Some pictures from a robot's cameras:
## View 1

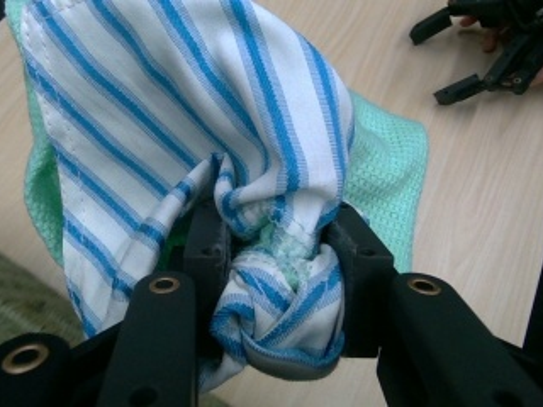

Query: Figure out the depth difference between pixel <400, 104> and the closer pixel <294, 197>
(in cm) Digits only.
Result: 31
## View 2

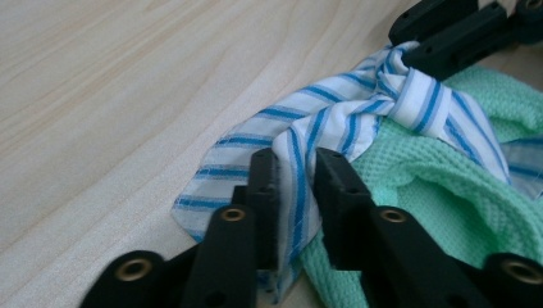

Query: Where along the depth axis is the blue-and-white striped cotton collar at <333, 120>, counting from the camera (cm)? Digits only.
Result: 10
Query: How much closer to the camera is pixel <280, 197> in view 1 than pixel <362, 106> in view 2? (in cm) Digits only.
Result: 3
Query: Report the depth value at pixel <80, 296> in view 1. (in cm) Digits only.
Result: 9
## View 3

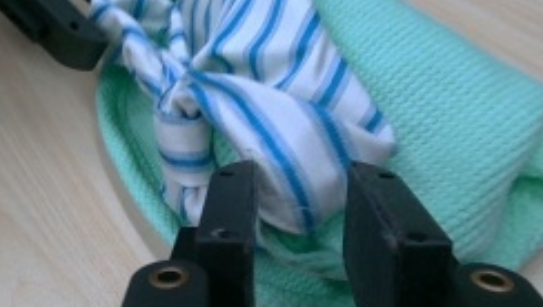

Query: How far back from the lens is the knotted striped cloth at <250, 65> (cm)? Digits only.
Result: 14
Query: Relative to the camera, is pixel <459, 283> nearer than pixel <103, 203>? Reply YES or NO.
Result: YES
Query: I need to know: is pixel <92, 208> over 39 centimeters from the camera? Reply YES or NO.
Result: NO
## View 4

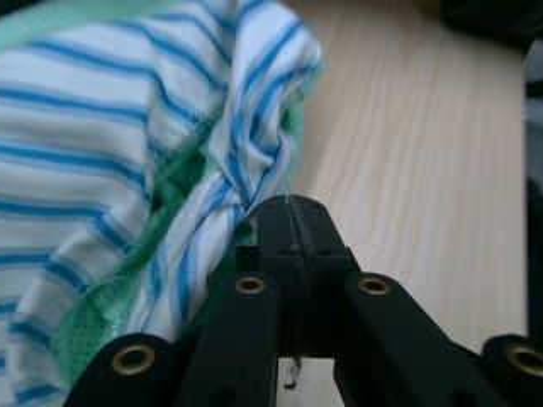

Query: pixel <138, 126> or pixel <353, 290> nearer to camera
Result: pixel <353, 290>
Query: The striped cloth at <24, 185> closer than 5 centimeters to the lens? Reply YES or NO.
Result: NO
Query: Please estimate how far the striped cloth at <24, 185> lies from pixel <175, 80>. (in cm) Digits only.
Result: 6
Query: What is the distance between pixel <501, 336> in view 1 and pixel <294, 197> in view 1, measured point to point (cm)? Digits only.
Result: 31
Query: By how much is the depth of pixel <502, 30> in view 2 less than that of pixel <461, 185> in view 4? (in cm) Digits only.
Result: 5
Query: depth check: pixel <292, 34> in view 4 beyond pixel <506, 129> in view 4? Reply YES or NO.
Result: NO
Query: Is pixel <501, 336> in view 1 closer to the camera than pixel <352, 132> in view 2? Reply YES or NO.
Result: NO
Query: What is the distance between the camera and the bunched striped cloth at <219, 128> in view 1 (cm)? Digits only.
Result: 9
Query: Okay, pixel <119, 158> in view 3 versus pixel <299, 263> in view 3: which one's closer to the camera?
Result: pixel <299, 263> in view 3
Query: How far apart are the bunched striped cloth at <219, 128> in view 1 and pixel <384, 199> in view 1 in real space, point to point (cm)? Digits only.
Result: 6
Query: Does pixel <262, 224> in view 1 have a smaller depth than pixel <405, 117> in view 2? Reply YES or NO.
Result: YES
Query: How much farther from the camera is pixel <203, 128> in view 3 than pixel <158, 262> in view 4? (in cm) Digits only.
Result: 3
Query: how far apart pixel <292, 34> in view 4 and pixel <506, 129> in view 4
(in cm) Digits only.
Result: 13
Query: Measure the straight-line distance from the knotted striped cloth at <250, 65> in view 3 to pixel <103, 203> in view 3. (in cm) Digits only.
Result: 8
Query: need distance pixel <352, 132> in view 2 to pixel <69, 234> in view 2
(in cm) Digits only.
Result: 11
